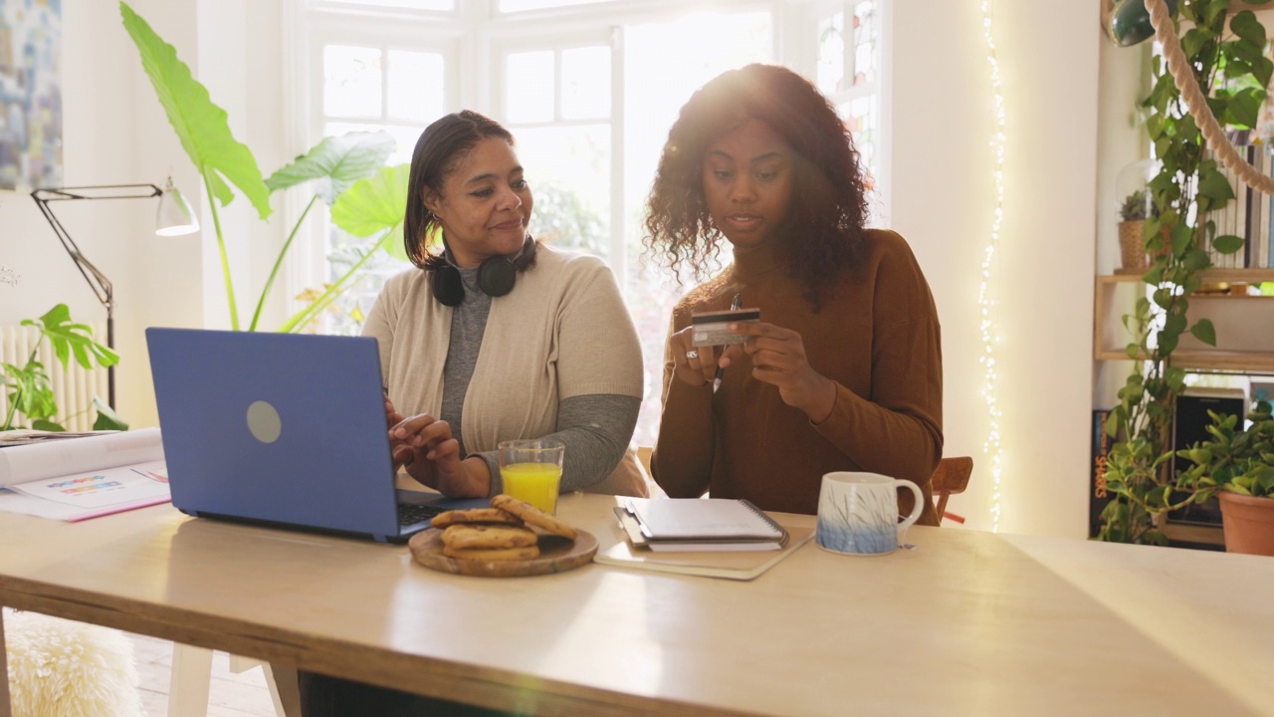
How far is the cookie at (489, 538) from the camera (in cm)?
107.1
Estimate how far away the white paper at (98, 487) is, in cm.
149.8
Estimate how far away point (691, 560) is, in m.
1.095
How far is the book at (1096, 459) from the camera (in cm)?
293.9
